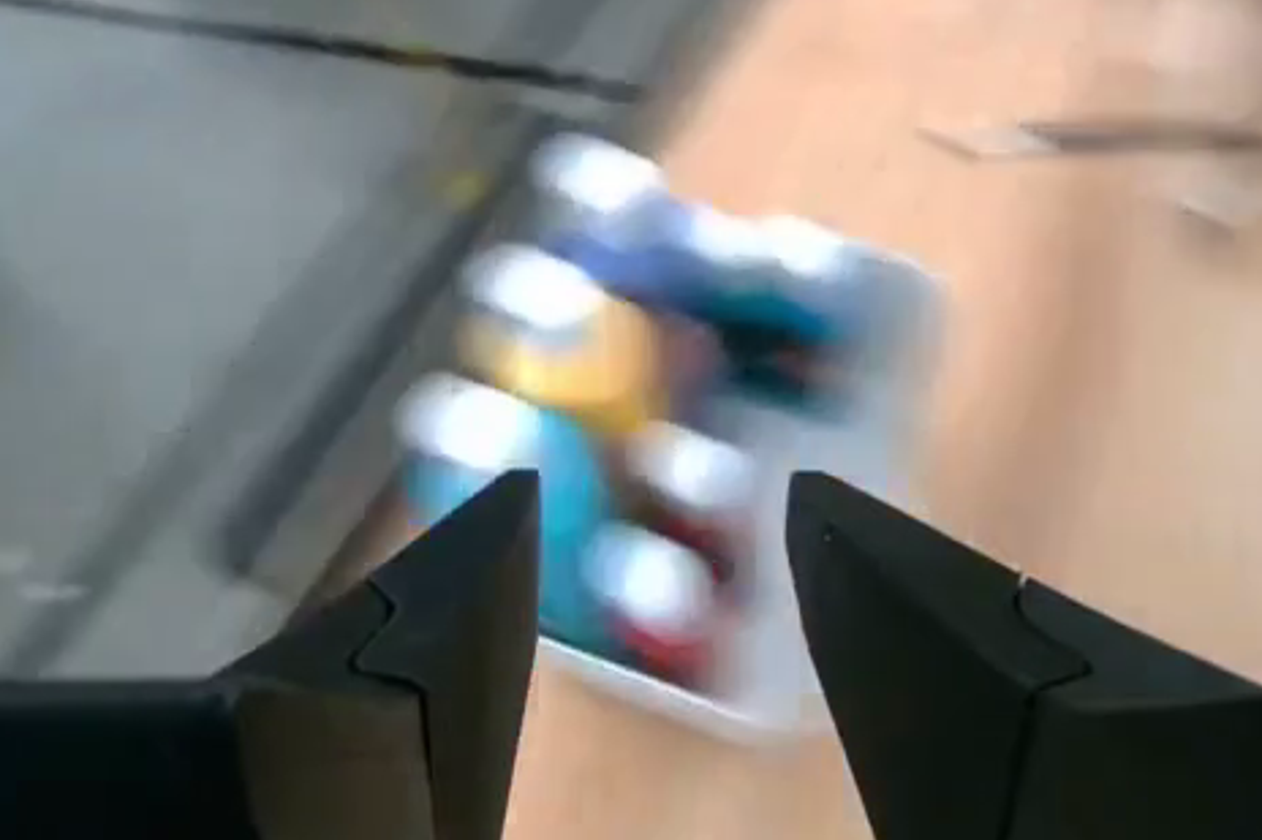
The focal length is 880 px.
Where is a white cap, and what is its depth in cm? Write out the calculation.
Position in the image: (469, 425)
Edges: (457, 464), (482, 386)
Size in the image = √((482 − 457)² + (464 − 386)²) = 82 px
Physical size ≈ 2.4 cm
Distance from the camera = focal length × physical size / size in the image = 880 × 2.4 / 82 = 25.8 cm
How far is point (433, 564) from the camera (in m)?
0.079
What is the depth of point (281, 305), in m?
1.850
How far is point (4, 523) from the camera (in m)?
1.660
